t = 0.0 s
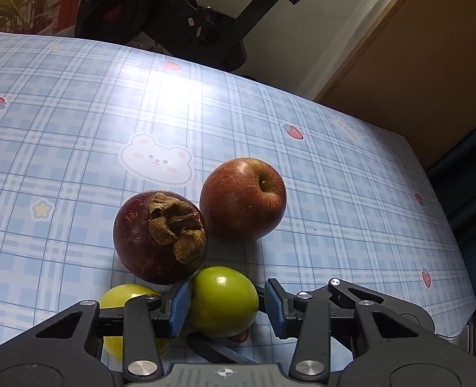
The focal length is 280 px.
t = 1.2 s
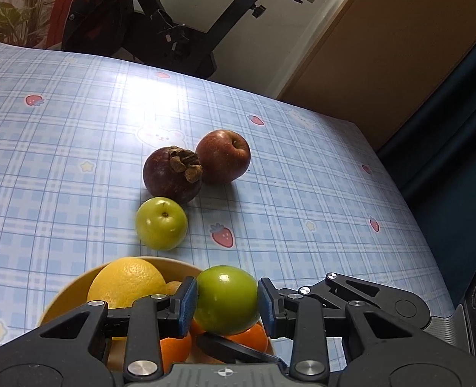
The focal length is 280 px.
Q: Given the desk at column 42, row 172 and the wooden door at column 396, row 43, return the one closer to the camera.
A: The desk
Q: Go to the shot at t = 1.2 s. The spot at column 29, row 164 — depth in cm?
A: 24.0 cm
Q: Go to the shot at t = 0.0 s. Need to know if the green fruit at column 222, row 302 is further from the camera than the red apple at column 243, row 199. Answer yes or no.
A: No
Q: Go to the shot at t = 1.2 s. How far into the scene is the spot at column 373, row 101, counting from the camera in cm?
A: 66.0 cm
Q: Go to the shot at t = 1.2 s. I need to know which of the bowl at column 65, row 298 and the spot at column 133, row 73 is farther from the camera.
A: The spot at column 133, row 73
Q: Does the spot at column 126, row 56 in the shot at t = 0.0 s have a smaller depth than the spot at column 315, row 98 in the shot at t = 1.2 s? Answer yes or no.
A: Yes
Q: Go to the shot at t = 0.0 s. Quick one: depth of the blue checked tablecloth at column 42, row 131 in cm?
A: 20.7 cm
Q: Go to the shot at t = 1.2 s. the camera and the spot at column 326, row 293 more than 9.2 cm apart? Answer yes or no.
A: Yes
